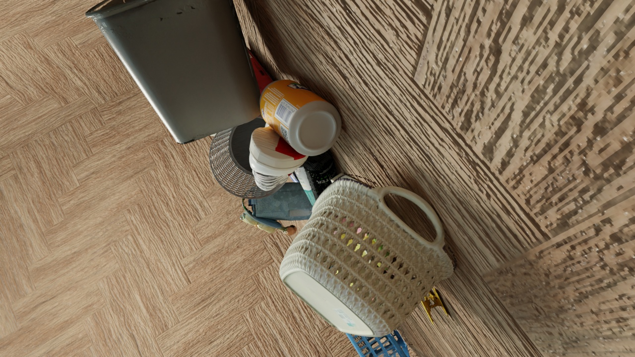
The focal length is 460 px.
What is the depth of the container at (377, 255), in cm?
59.5
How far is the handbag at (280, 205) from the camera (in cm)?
100.9
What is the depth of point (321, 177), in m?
0.79
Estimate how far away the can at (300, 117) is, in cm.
66.2
